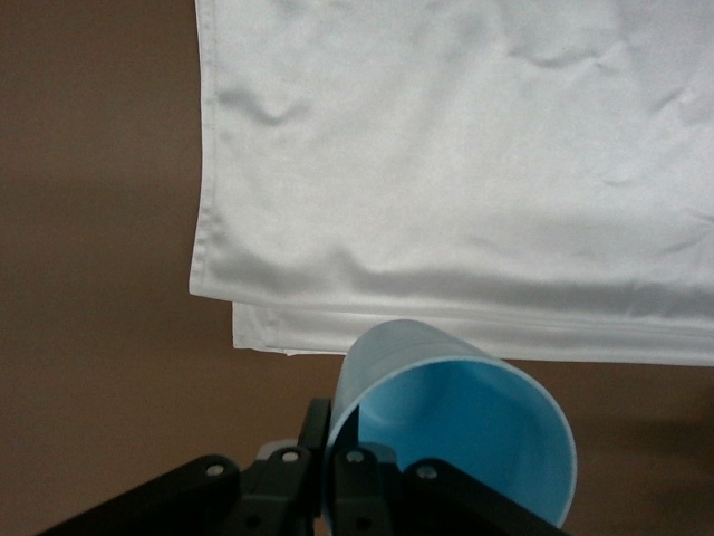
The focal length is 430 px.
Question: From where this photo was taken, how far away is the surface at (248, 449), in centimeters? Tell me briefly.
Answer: Depth: 38.3 cm.

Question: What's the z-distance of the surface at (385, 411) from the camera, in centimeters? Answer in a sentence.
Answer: The surface at (385, 411) sits about 21.2 cm away.

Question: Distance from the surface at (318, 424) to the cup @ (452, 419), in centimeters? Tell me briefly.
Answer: Straight line: 8.6 cm.

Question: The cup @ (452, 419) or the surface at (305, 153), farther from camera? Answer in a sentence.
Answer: That would be the surface at (305, 153).

